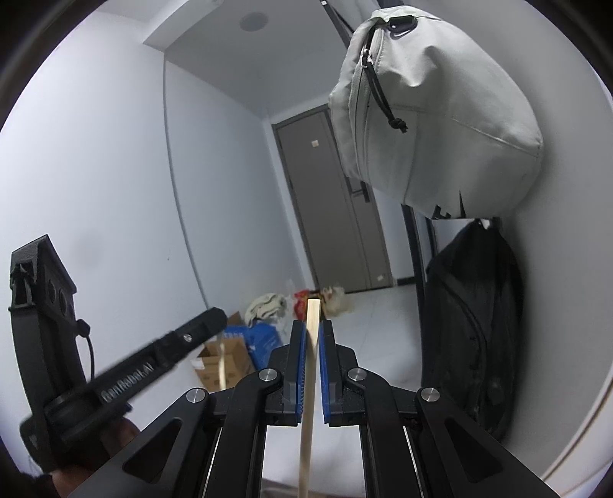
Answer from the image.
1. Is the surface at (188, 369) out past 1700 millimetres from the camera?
no
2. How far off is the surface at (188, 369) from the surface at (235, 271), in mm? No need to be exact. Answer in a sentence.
The straight-line distance between the surface at (235, 271) and the surface at (188, 369) is 749 millimetres.
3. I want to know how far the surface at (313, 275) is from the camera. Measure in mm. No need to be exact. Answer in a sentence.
Measured from the camera, the surface at (313, 275) is 2550 millimetres away.
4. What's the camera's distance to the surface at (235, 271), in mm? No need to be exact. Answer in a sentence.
Measured from the camera, the surface at (235, 271) is 1559 millimetres away.
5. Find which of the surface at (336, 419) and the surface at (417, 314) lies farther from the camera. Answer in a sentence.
As for the surface at (336, 419) and the surface at (417, 314), the farther away is the surface at (417, 314).
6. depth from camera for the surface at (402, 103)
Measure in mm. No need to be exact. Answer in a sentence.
From the lens, the surface at (402, 103) is about 155 millimetres away.
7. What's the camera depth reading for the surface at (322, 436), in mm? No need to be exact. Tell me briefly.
The depth at the surface at (322, 436) is 774 millimetres.
